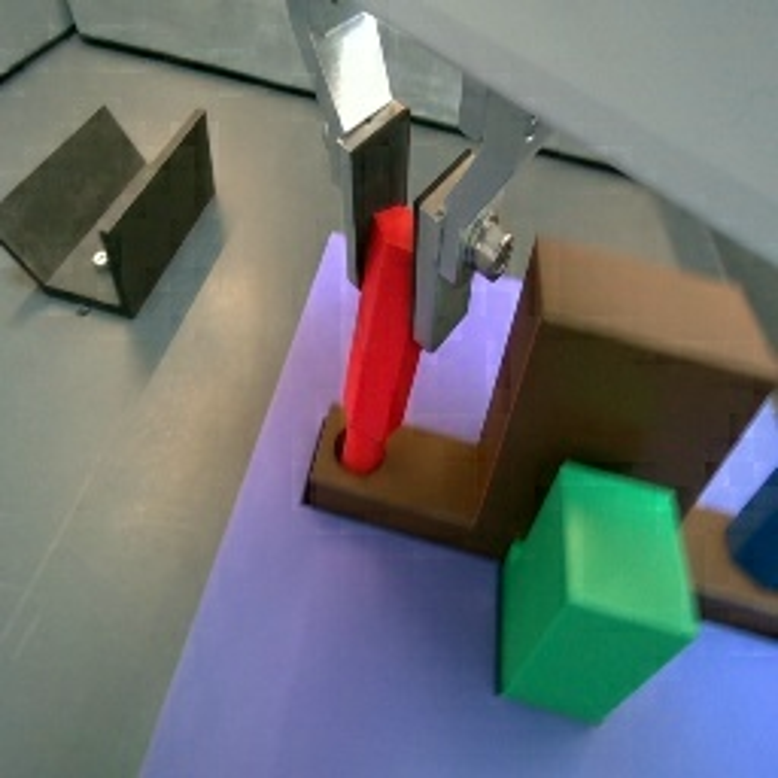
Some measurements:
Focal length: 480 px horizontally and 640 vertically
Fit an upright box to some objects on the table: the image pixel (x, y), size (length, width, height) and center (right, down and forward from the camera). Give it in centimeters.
green block: [597, 597]; [3.2, 3.2, 10.8]; [5.2, 6.5, 15.8] cm

